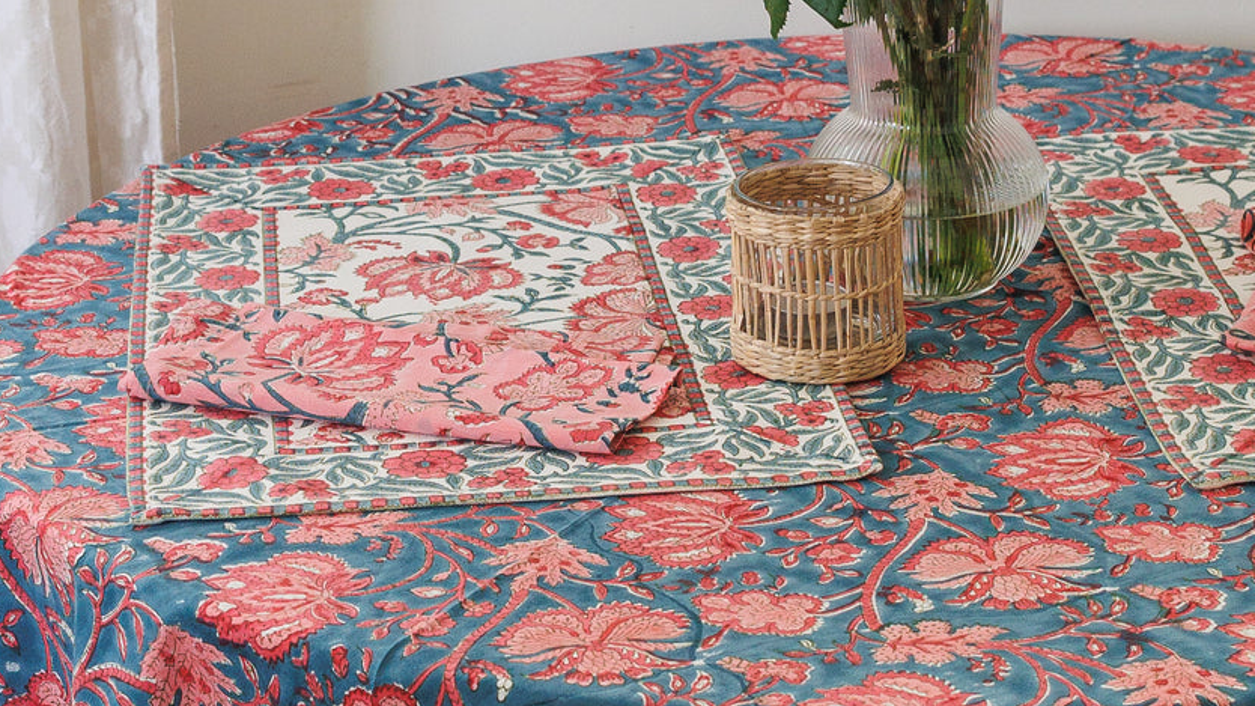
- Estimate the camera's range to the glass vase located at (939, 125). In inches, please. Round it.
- 74 inches.
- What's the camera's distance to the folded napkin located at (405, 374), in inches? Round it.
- 72 inches.
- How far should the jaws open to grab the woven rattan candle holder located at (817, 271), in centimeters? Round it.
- 10 centimeters.
